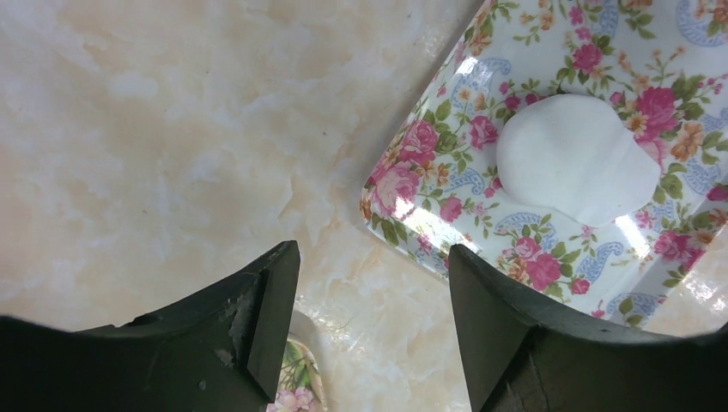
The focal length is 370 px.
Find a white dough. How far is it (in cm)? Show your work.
Pixel: (577, 169)
Opposite edges: (561, 211), (599, 99)
Size in pixels = √((599 - 561)² + (211 - 99)²) = 118 px
True size ≈ 7.2 cm
Distance from the camera = focal length · true size / size in pixels = 370 · 7.2 / 118 = 22.6 cm
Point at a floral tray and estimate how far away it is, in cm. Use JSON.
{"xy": [630, 51], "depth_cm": 22.3}
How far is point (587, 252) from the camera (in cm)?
24.9
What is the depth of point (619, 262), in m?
0.255
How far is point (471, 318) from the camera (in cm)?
11.2
